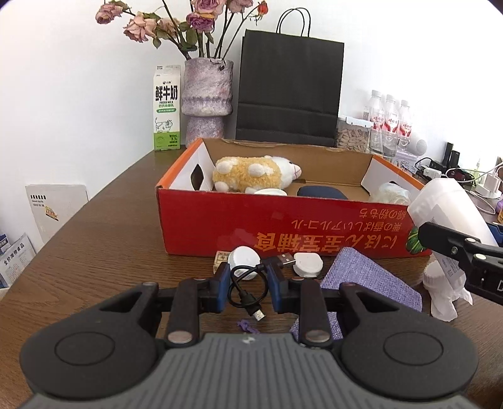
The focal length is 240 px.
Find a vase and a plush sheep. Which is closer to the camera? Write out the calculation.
Vase: pixel (207, 95), depth ≈ 50.7 cm
Plush sheep: pixel (248, 175), depth ≈ 31.4 cm
Comparison: 31.4 < 50.7
Closer: plush sheep
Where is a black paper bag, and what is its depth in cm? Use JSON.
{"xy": [290, 77], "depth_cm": 50.3}
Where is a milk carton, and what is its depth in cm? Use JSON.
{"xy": [166, 78], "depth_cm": 50.7}
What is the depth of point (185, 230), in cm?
20.6
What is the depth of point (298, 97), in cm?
52.3
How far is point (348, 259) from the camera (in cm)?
19.1
